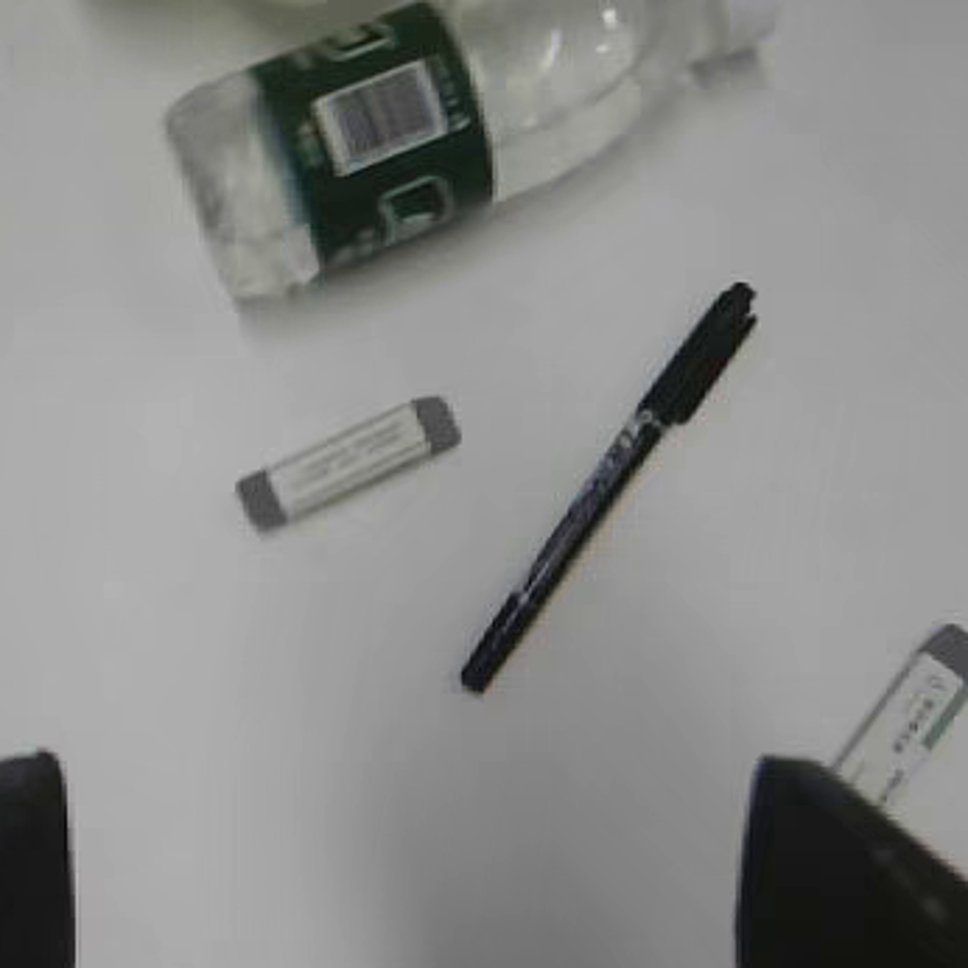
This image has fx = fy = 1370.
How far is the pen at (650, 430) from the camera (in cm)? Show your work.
Real span ≈ 14.0 cm
Opposite edges: (465, 683), (753, 291)
Apparent span = √((753 − 465)² + (683 − 291)²) = 486 px
Depth = focal length × real span ÷ apparent span = 1370 × 14.0 ÷ 486 = 39.5 cm
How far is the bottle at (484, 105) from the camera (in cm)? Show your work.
Real span ≈ 5.6 cm
Opposite edges: (442, 0), (519, 192)
Apparent span = √((519 − 442)² + (192 − 0)²) = 207 px
Depth = focal length × real span ÷ apparent span = 1370 × 5.6 ÷ 207 = 37.1 cm
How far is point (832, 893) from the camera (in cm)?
9.8
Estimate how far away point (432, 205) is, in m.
0.378
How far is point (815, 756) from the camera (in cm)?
38.1
